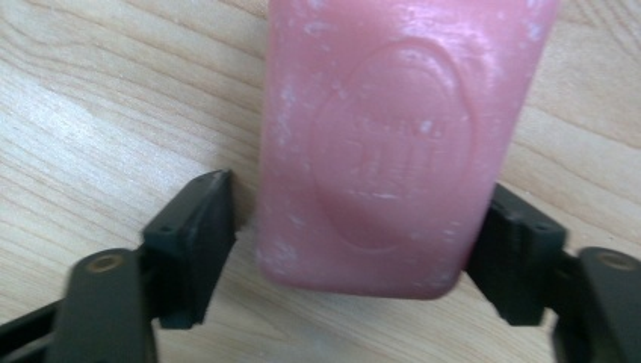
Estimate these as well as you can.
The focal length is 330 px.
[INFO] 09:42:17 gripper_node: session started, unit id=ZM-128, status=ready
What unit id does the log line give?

ZM-128

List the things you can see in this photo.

pink bar, black gripper fingers, wooden surface

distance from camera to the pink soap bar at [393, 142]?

6.3 cm.

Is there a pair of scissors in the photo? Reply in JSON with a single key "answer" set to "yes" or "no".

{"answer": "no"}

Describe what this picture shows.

A pink bar with rounded corners and an oval stamped into it sits between two black gripper fingers above a light wood-grain surface.

